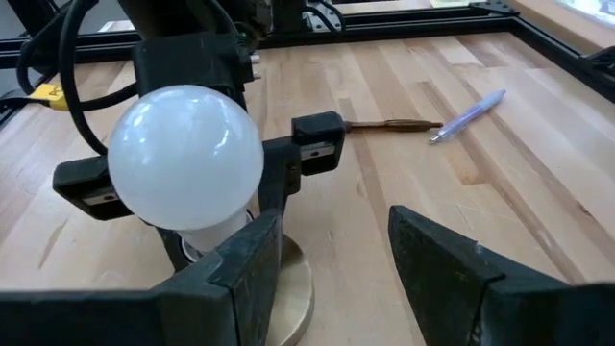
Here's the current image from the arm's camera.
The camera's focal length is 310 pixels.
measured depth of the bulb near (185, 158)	110 millimeters
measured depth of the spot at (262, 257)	76 millimeters
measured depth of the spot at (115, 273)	231 millimeters
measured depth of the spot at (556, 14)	528 millimeters
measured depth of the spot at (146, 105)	114 millimeters
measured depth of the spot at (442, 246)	73 millimeters
